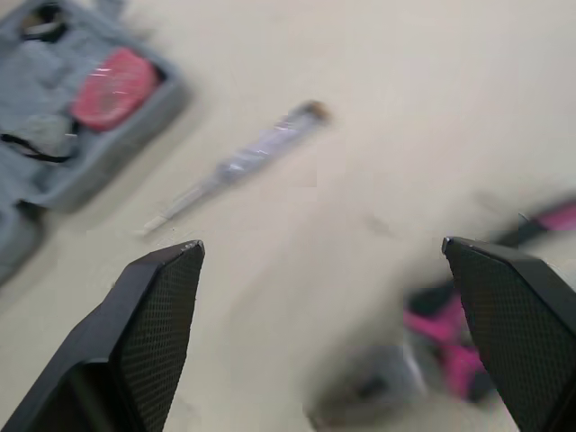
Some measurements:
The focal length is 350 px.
Tell me how much more distant the spot at pixel (204,230) is than the spot at pixel (296,401). A rough figure will do. Reply in plain English. The additional distance from the camera to the spot at pixel (204,230), beyond the spot at pixel (296,401), is 5 cm.
How far back from the lens is the spot at pixel (73,247)? A rough figure will do. Reply in plain English. The estimated depth of the spot at pixel (73,247) from the camera is 20 cm.
Along the viewing direction, how far away is the spot at pixel (160,351)? A rough figure will do. Reply in plain English. From the lens, the spot at pixel (160,351) is about 7 cm away.
How far apart are the spot at pixel (296,401) and the spot at pixel (160,351) in real space, point to point? A rough figure will do. Reply in plain English. As the crow flies, the spot at pixel (296,401) to the spot at pixel (160,351) is 9 cm.
the depth at the spot at pixel (337,345)? A rough figure will do. Reply in plain English. Looking through the camera, the spot at pixel (337,345) is about 15 cm away.
Given the spot at pixel (478,249) and the spot at pixel (317,345), return the one closer to the camera. Reply in plain English. Depth-wise, of the spot at pixel (478,249) and the spot at pixel (317,345), the nearer is the spot at pixel (478,249).
